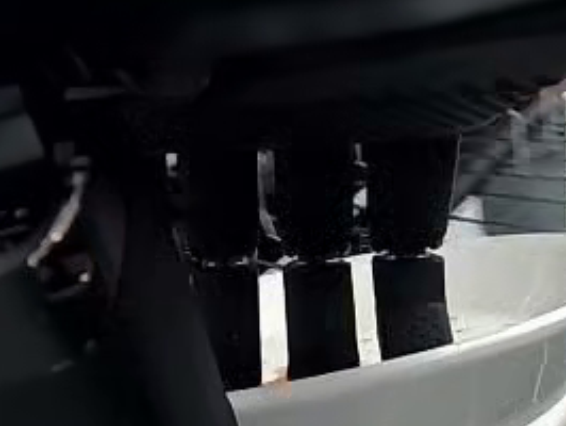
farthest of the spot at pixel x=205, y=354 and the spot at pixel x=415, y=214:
the spot at pixel x=415, y=214
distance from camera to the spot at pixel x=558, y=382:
12.4 centimeters
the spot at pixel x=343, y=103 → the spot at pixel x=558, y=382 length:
8.4 centimeters
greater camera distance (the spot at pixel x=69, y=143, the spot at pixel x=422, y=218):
the spot at pixel x=422, y=218
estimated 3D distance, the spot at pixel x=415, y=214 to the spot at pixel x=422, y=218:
0.2 centimeters
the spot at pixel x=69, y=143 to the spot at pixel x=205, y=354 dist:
2.7 centimeters
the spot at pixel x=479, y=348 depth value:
11.1 centimeters
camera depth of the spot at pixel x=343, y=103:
6.9 centimeters
